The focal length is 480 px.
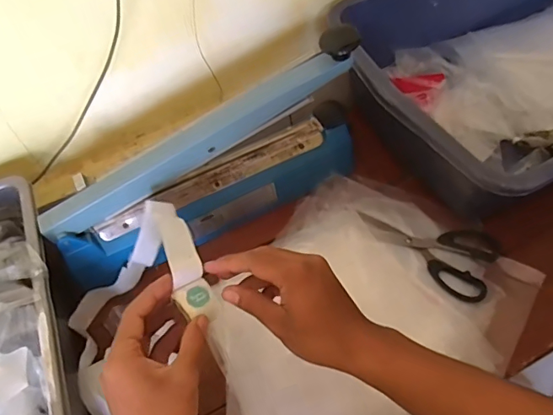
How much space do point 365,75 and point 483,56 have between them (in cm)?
29.6

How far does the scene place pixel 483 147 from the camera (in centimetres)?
67.5

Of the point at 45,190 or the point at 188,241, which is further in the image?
the point at 45,190

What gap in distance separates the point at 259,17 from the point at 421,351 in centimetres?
46.5

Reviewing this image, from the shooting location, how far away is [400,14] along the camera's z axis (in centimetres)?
71.4

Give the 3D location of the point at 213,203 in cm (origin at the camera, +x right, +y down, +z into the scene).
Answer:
(-7.9, -0.5, 60.2)

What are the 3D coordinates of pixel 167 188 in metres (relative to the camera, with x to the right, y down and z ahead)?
(-0.134, -0.023, 0.586)

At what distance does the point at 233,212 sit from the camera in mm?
625

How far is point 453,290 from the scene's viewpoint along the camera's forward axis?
22.38 inches

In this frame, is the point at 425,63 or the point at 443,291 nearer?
the point at 443,291

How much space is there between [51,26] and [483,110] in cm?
58.1

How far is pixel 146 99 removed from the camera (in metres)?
0.653

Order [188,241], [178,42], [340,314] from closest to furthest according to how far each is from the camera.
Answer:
[340,314], [188,241], [178,42]

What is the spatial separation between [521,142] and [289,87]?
0.337 m

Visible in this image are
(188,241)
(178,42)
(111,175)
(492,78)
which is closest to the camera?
(188,241)

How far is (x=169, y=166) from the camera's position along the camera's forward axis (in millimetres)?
571

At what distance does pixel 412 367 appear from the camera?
1.268 feet

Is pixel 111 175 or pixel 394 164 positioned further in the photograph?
pixel 394 164

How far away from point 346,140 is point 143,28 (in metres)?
0.289

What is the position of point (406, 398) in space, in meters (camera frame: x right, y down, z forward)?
(0.105, 0.153, 0.385)

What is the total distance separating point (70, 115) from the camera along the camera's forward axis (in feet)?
2.039

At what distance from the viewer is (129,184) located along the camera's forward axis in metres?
0.561

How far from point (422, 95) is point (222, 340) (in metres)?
0.453
